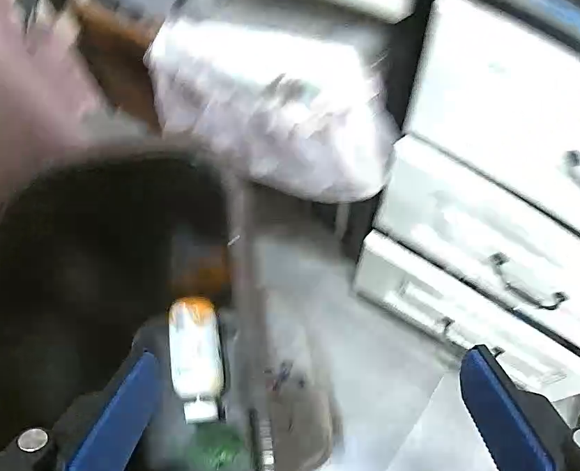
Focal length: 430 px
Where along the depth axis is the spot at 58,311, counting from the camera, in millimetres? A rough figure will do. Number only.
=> 356
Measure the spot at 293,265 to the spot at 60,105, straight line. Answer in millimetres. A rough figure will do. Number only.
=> 597
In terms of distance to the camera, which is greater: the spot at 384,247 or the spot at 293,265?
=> spot at 293,265
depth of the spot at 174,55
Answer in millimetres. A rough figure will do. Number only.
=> 548
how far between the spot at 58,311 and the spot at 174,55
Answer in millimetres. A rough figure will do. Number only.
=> 376
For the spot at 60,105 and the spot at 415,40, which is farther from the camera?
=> spot at 415,40
